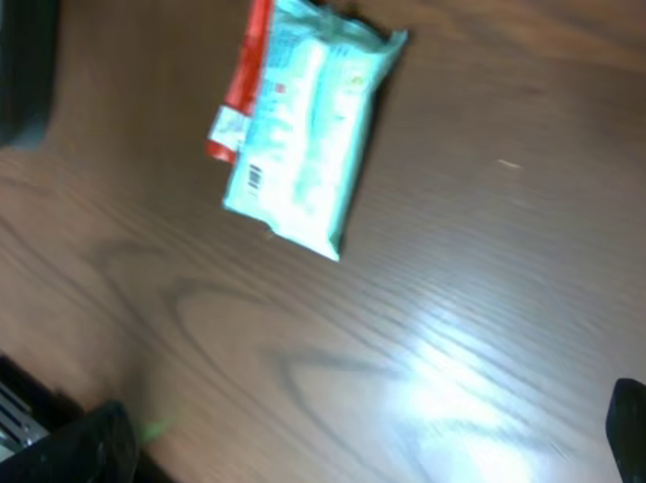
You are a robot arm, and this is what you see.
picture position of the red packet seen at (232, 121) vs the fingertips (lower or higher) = higher
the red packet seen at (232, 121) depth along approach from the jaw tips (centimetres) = 23.2
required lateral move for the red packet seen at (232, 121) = left
